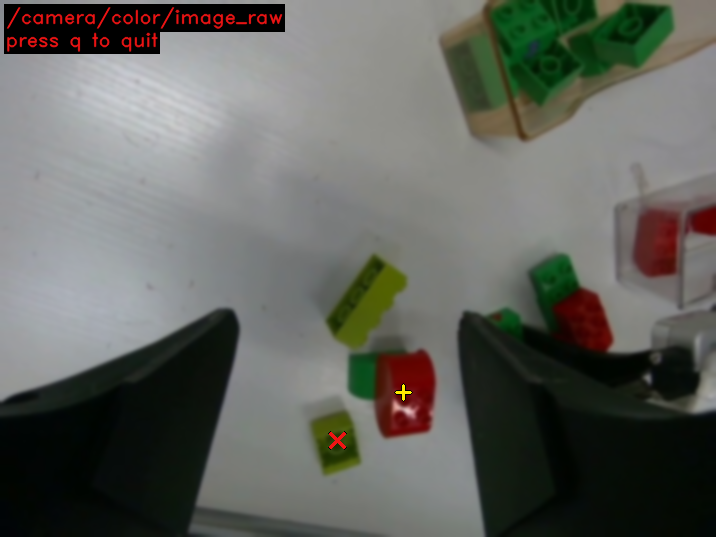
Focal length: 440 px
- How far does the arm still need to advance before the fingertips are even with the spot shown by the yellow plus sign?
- About 4.4 cm
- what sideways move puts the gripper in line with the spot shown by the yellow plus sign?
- 3.6 cm to the right
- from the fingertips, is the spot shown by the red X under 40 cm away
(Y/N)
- Y
